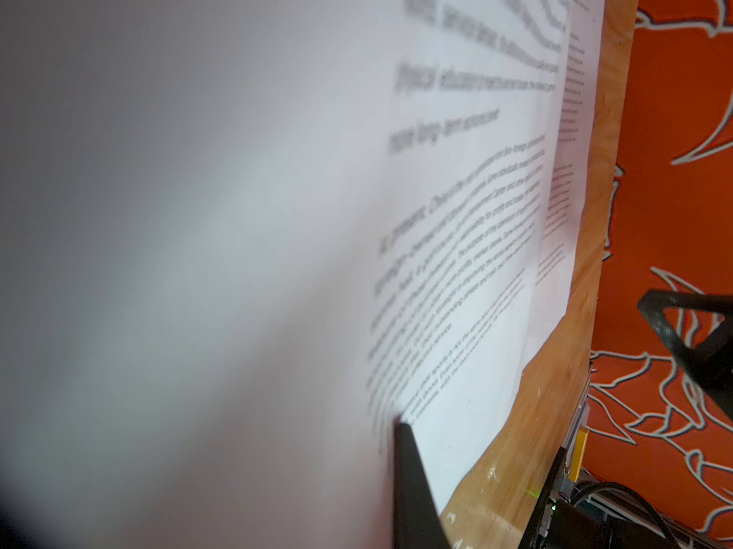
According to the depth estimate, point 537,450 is 343 mm from the camera.
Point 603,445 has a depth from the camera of 643 mm.
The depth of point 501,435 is 243 mm.
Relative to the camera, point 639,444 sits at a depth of 586 mm.
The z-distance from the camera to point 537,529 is 392 mm.
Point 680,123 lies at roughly 410 mm from the camera.
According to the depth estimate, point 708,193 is 411 mm from the camera.
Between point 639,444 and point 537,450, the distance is 450 mm.
